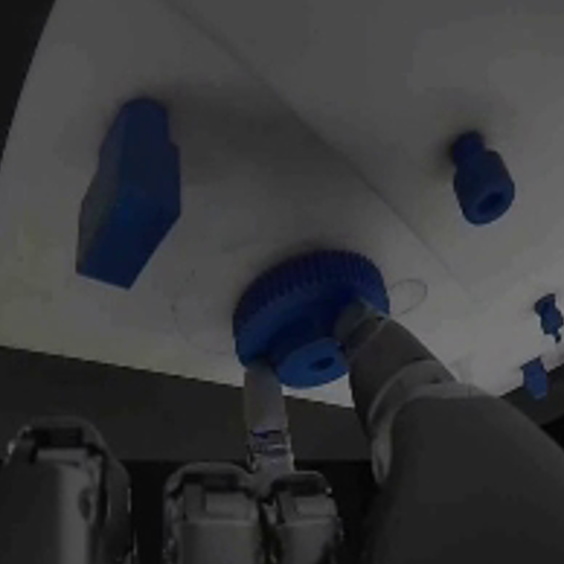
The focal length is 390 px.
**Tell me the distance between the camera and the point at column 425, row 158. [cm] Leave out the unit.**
9.4

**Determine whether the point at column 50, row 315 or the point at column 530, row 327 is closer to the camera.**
point at column 50, row 315

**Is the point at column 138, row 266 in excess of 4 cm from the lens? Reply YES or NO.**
YES

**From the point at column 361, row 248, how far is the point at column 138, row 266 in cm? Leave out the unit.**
8.4

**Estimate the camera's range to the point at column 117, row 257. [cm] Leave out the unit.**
7.8

